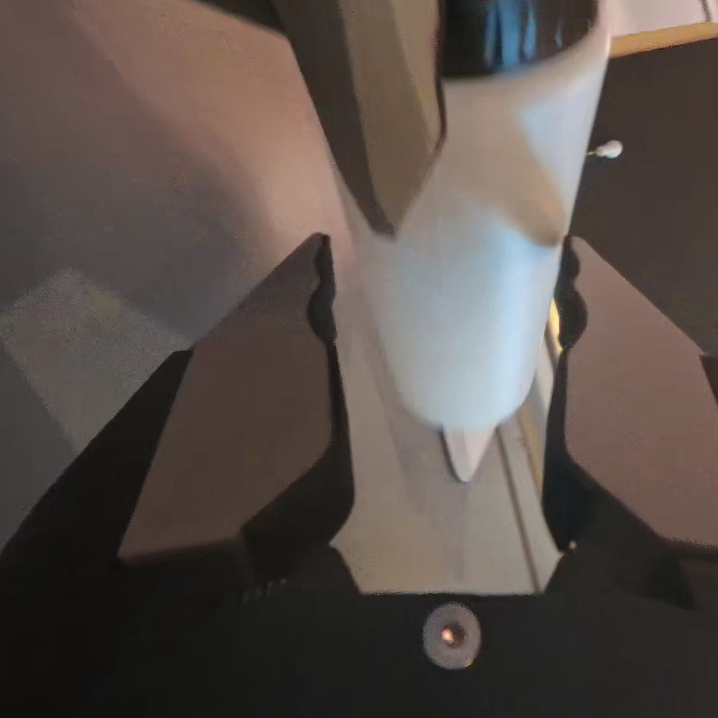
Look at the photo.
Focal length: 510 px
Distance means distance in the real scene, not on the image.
How much is the distance from the point at (181, 534) to the point at (206, 366)?
approximately 3.1 cm
Camera-wise, the point at (691, 192) or the point at (330, 522), which is closer?
the point at (330, 522)
Can you tell if the point at (206, 366) is closer to the camera than the point at (669, 568)?
no
What depth would a depth sensor at the camera report for the point at (50, 545)?
approximately 7.2 cm
